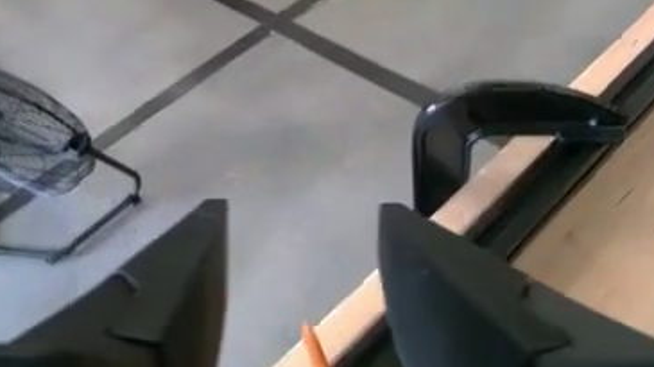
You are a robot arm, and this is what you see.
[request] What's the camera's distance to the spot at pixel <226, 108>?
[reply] Estimated at 1.679 m.
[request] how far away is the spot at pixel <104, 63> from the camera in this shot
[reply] Maybe 1.923 m.
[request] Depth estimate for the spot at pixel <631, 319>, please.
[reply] Somewhere near 0.264 m.
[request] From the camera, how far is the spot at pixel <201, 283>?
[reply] Roughly 0.076 m.
